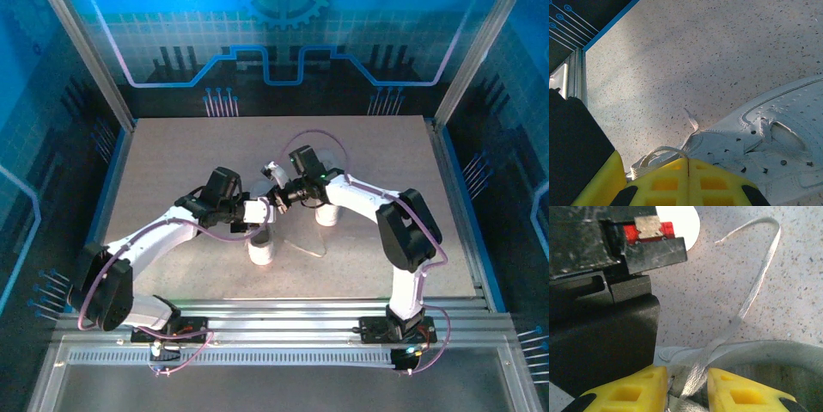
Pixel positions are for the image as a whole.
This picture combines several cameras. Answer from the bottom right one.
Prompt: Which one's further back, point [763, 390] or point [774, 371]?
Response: point [774, 371]

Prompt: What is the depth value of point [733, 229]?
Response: 24.4 cm

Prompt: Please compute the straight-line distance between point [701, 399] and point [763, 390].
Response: 5.4 cm

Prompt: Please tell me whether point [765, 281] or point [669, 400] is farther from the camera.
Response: point [765, 281]

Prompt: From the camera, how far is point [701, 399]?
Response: 11.2 cm

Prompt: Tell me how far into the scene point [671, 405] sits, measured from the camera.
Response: 10.5 cm

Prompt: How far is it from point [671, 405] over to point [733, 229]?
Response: 22.6 cm

